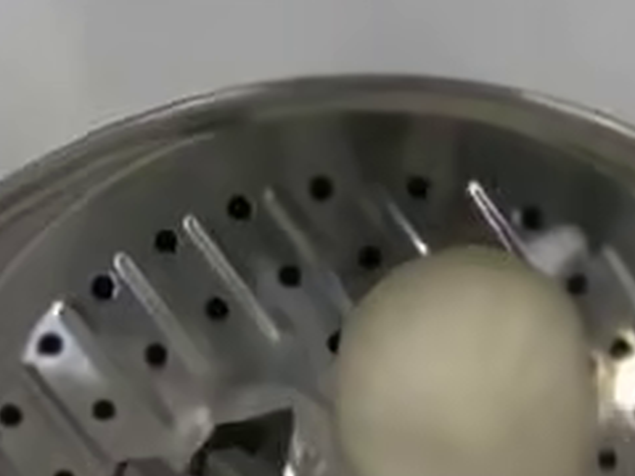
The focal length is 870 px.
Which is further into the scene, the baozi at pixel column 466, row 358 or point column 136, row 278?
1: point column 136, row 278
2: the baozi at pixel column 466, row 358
1
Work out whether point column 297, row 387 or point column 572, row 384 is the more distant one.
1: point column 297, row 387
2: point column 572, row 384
1
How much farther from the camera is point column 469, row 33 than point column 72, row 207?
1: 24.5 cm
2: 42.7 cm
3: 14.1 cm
3
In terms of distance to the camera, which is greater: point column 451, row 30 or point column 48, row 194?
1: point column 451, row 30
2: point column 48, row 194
1
